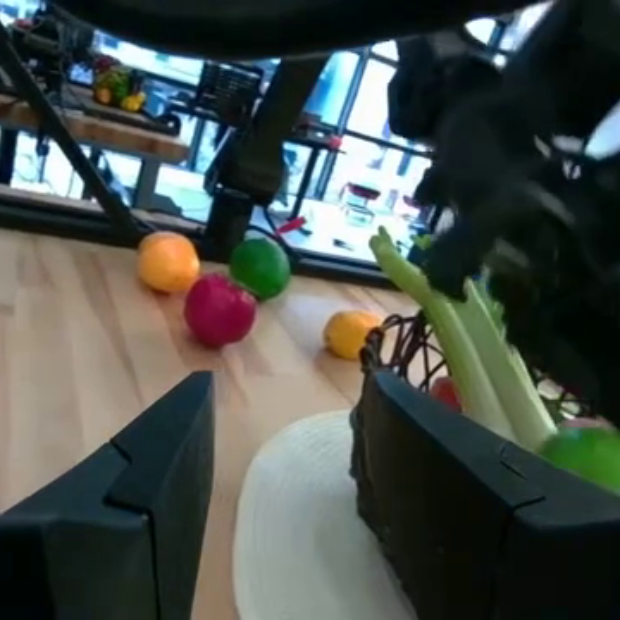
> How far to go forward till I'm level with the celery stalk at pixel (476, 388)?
approximately 0.216 meters
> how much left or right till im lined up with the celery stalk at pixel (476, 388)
right: 0.132 meters
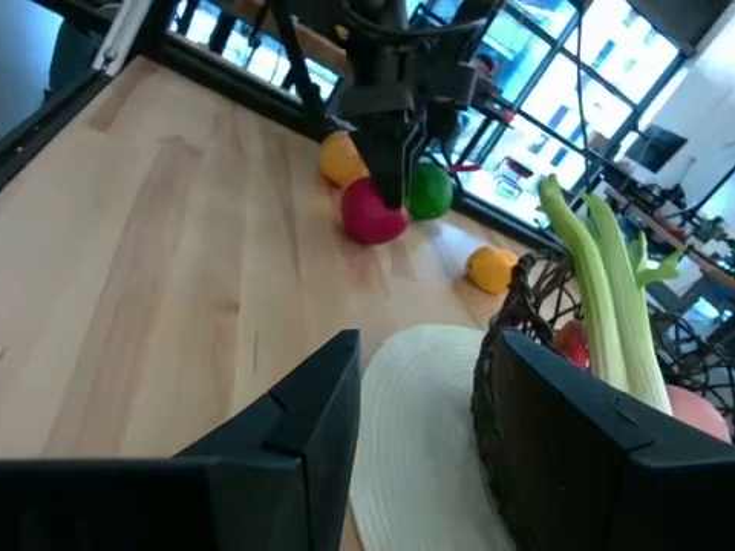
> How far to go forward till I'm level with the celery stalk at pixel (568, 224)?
approximately 0.288 meters
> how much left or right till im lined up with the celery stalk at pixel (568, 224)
right: 0.130 meters
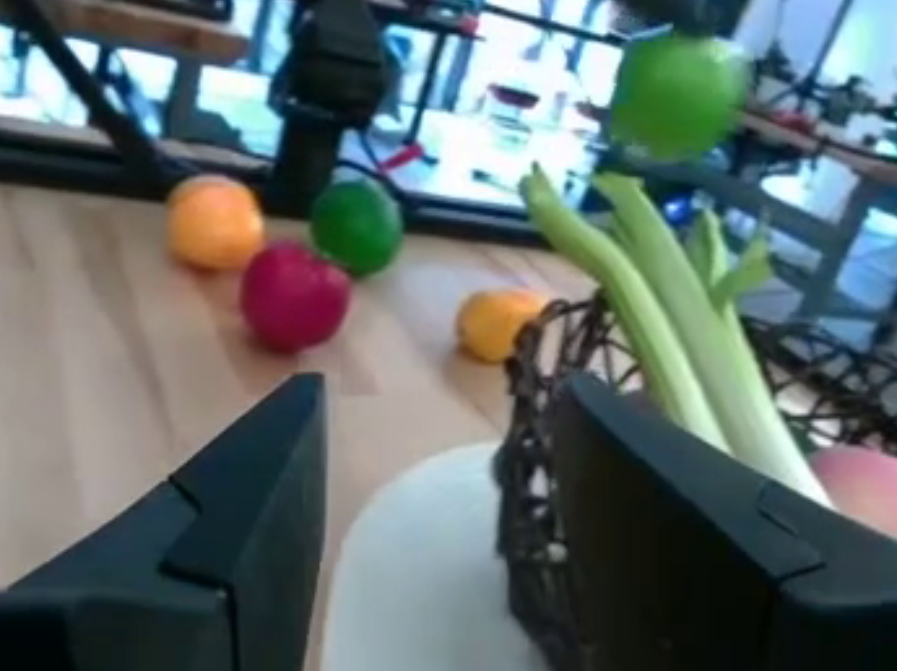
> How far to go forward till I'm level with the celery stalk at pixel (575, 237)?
approximately 0.289 meters
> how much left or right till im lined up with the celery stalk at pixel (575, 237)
right: 0.084 meters
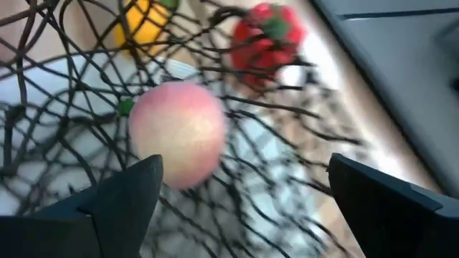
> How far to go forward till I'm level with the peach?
approximately 0.046 meters
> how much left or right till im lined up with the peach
left: 0.043 meters
